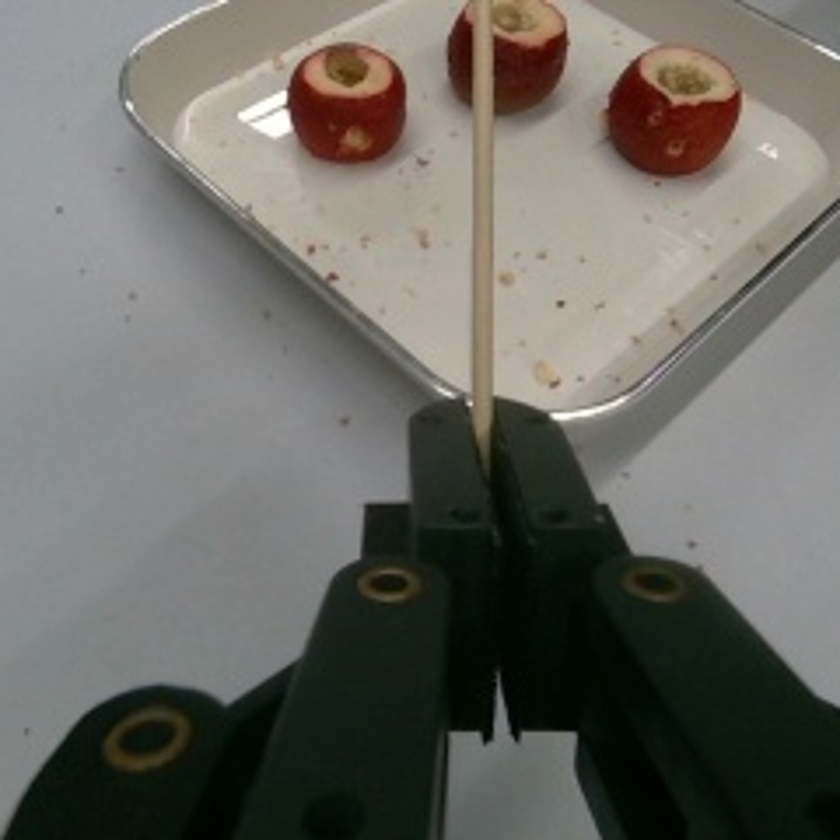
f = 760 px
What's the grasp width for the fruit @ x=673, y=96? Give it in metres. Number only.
0.031

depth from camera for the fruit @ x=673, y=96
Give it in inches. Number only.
7.0

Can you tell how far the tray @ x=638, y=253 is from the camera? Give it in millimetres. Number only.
178

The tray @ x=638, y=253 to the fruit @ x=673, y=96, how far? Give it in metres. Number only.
0.038

